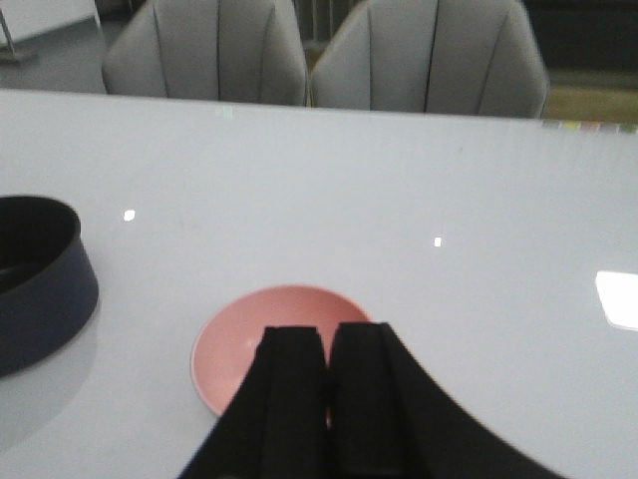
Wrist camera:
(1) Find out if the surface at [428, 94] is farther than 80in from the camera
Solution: no
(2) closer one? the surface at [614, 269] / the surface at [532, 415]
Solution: surface at [532, 415]
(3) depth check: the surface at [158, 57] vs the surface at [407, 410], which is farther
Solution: surface at [158, 57]
